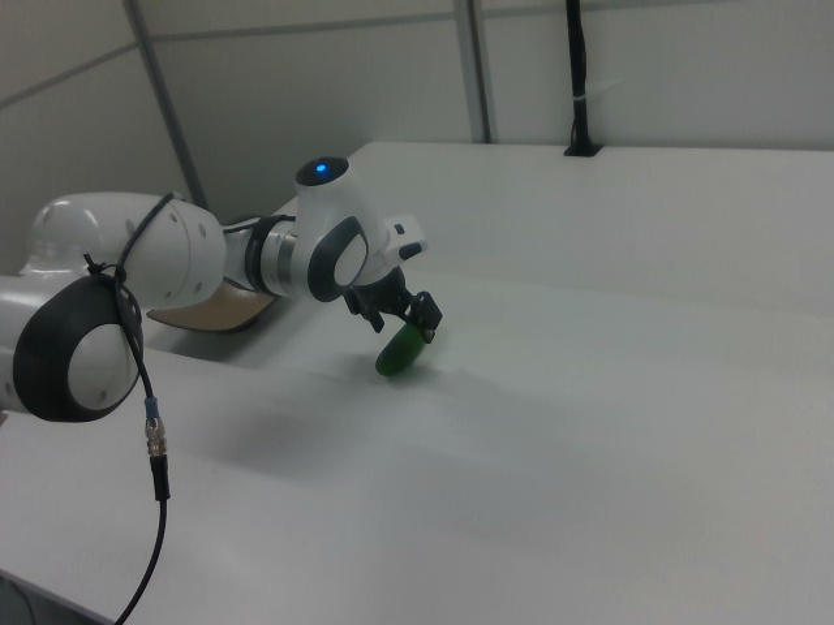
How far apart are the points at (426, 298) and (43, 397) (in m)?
0.622
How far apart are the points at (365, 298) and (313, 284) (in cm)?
17.9
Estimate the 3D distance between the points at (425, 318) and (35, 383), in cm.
63.2
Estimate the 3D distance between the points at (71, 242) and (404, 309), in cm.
56.2
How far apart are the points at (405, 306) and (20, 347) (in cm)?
62.2
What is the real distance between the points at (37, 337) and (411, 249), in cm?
56.9
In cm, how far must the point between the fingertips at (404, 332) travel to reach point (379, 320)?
4.5
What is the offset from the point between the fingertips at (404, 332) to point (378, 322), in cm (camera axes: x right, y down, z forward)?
-4.1, -1.6, 1.0
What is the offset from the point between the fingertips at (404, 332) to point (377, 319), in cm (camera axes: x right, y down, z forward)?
-4.3, -2.0, 0.5
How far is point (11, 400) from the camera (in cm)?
60.5
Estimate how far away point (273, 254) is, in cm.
95.6
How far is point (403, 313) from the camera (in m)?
1.153
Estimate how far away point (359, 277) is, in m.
1.066
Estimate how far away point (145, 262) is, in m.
0.696
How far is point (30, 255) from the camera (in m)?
0.677
